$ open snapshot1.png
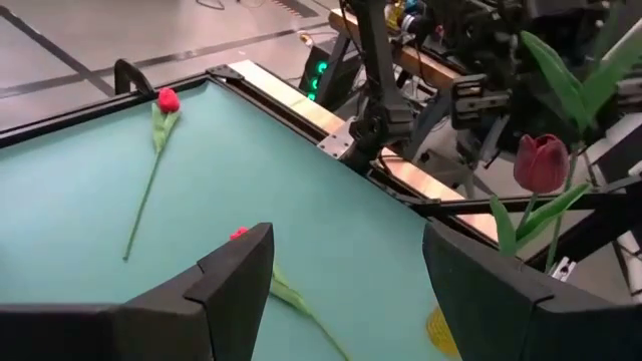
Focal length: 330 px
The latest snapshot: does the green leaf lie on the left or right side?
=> Right.
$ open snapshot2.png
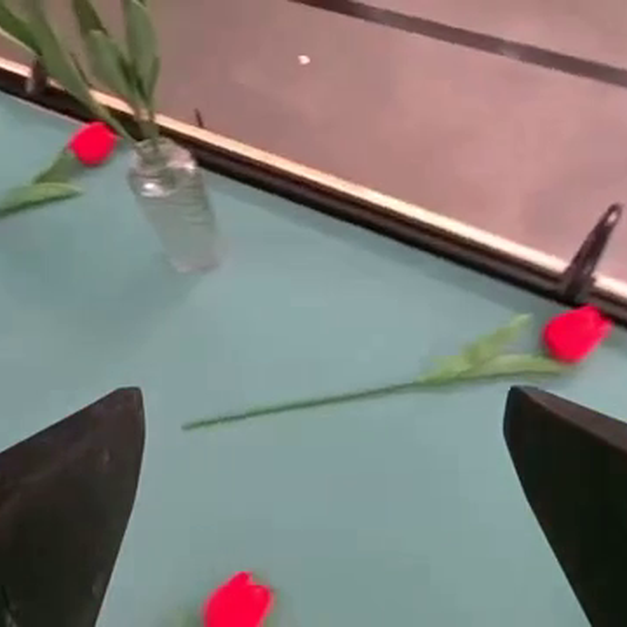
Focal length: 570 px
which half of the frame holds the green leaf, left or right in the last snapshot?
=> Left.
